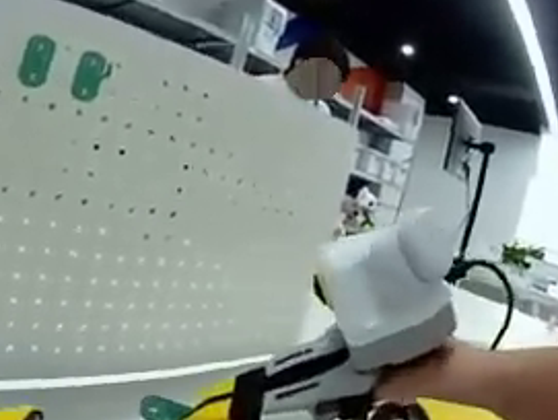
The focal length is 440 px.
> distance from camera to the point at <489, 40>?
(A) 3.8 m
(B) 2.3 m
(A)
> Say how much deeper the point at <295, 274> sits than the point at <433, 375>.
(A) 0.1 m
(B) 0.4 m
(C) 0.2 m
(B)
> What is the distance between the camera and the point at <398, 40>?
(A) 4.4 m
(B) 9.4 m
(A)
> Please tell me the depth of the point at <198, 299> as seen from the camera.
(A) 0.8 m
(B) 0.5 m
(B)
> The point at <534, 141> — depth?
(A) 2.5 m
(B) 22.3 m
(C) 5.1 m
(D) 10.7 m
(C)
